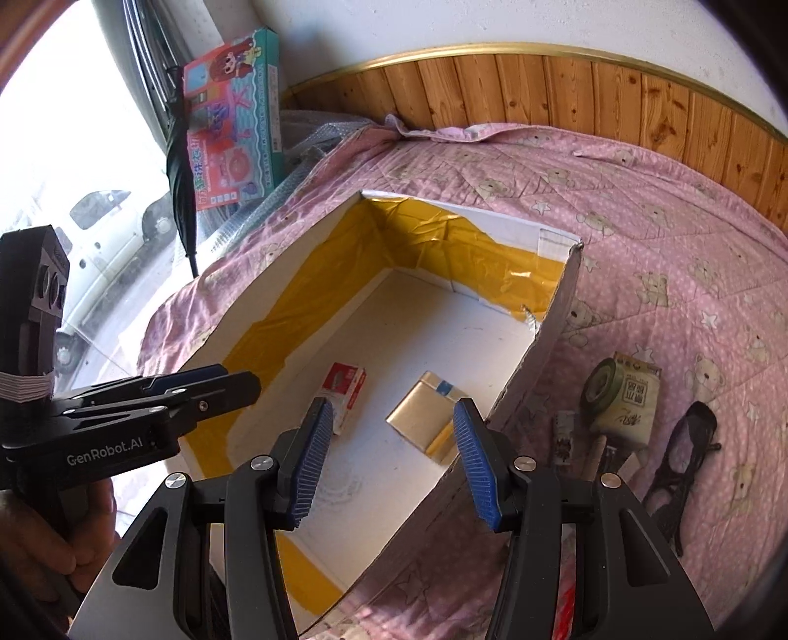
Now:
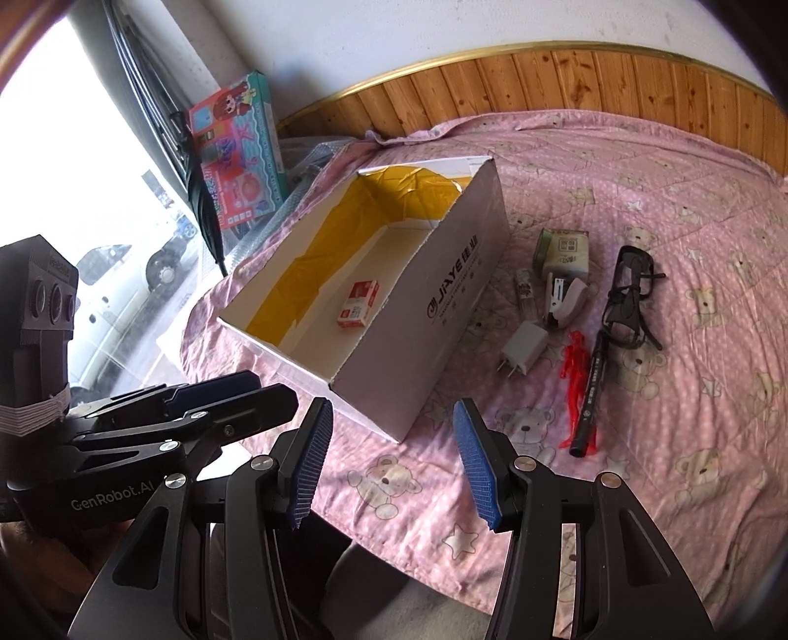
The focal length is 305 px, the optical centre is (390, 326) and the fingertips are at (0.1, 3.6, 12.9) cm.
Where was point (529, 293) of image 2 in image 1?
[567, 457]
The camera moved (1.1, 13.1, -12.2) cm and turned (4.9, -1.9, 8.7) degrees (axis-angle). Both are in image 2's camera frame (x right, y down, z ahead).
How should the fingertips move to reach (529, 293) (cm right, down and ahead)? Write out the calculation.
Same point in image 1: (567, 457)
Lens distortion: too large to triangulate
Depth ≈ 30.1 cm
Right of the camera ≈ 15.0 cm
Down from the camera ≈ -3.5 cm
Offset = (right, down, depth) - fingertips = (15.0, -3.5, 30.1) - (0.1, 3.6, 12.9) = (14.9, -7.1, 17.2) cm
Between the fingers? no
